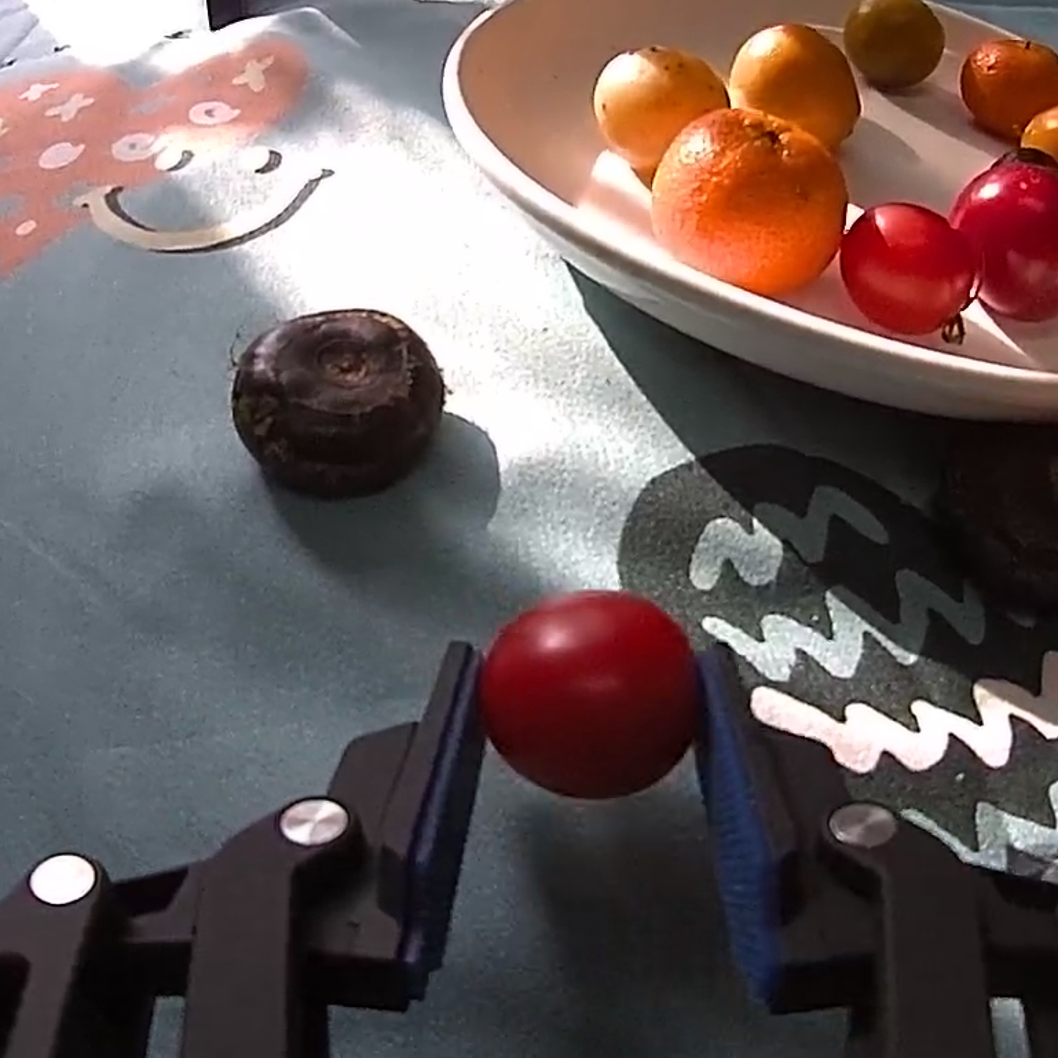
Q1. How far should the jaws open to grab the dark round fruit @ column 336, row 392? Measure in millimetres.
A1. 43 mm

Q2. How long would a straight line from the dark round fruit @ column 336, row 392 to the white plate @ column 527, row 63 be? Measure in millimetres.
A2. 149 mm

